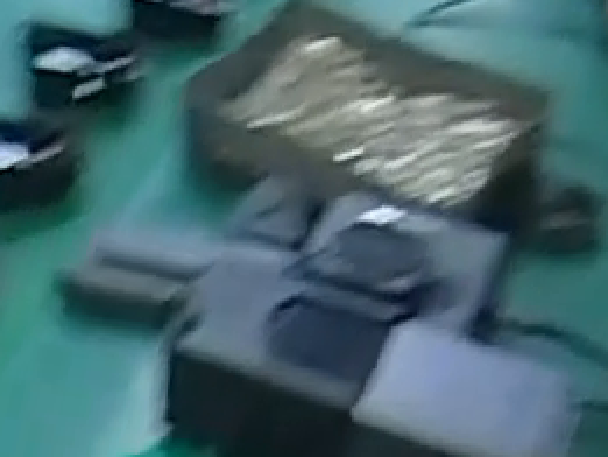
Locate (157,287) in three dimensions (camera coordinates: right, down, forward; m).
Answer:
(-0.065, 0.026, 0.621)

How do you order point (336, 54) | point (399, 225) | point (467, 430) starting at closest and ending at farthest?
point (467, 430), point (399, 225), point (336, 54)

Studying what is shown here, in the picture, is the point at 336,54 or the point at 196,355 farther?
the point at 336,54

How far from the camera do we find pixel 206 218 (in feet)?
2.18

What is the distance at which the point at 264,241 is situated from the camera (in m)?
0.66

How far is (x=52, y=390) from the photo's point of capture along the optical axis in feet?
2.00

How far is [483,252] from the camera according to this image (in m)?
0.61

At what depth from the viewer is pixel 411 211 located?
25.00 inches

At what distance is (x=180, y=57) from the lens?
2.676 ft

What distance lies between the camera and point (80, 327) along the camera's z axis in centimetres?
63.7

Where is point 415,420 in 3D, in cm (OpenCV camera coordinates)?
(4.2, 7.2, 53.4)

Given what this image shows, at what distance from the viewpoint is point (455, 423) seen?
0.54 m

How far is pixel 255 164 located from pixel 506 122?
0.14 m

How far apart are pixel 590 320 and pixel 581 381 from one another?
5.4 cm

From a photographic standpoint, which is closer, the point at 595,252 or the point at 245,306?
the point at 245,306

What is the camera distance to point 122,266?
0.63 m

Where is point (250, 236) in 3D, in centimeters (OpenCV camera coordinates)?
(-2.5, 0.4, 65.8)

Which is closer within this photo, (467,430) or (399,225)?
(467,430)

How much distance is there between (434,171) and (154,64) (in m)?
0.20

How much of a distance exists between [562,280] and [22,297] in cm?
25.1

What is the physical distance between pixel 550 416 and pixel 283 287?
11.8cm

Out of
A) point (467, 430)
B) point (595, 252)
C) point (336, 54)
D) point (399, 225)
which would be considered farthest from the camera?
point (336, 54)

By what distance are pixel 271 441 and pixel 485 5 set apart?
1.278 feet
